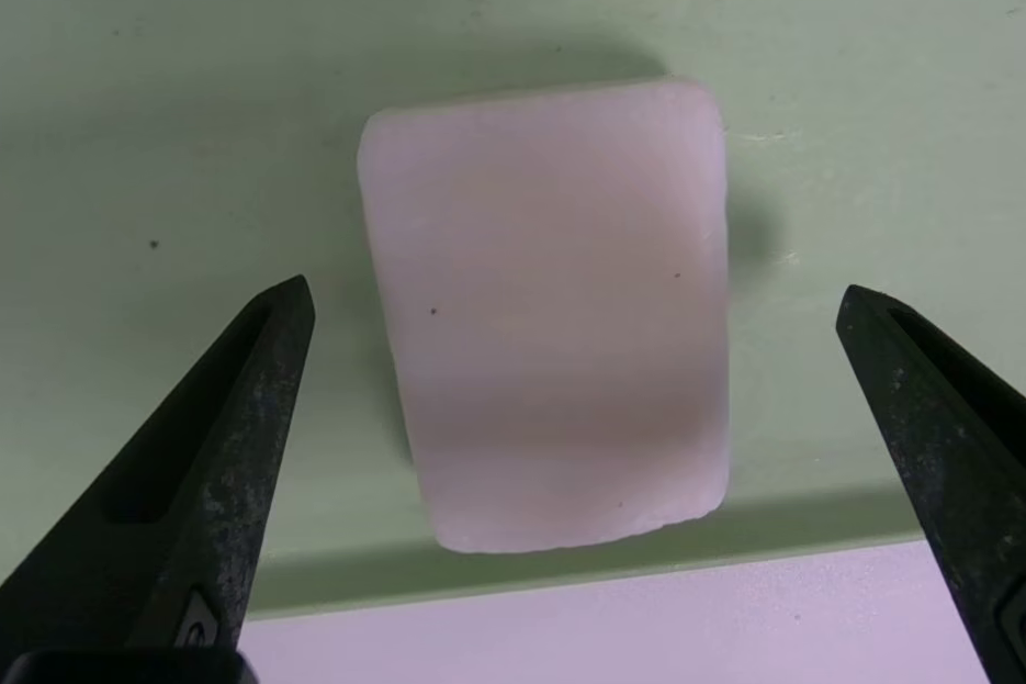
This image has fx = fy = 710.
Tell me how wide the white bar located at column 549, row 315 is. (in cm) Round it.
6
